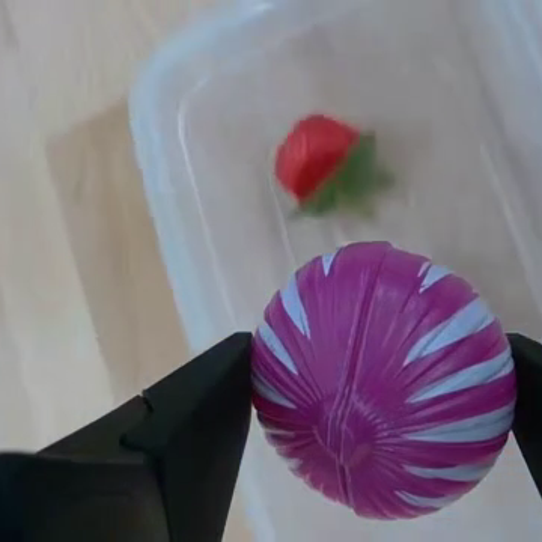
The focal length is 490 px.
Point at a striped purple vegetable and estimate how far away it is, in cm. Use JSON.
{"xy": [384, 378], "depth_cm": 8.3}
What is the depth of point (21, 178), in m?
0.227
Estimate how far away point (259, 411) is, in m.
0.093
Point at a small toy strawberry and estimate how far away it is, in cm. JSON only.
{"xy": [330, 173], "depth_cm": 16.6}
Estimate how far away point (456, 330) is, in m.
0.084
